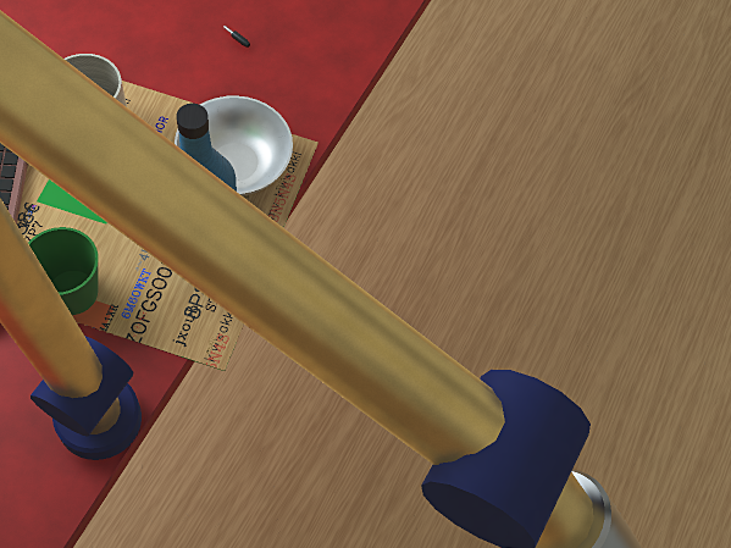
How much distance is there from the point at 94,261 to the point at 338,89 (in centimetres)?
42.0

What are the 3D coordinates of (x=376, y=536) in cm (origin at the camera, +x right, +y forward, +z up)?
(2.1, 187.1, -49.5)

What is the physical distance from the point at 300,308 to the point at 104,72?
82.7cm

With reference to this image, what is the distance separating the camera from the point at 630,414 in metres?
2.024

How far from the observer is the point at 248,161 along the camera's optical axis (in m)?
1.279

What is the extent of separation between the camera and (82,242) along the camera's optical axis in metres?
1.137

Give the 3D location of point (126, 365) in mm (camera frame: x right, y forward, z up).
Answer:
(-243, 1010, -93)

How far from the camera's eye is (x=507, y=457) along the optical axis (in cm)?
53.1

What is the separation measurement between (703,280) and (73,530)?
156.0 centimetres

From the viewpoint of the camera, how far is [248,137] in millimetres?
1294

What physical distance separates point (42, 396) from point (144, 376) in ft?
0.595

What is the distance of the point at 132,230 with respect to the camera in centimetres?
51.1

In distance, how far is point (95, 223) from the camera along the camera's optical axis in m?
1.225

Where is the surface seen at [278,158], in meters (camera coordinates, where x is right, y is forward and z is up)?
(-0.111, 1.269, 0.148)

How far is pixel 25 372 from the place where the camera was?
1.135m

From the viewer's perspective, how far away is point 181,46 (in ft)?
4.460
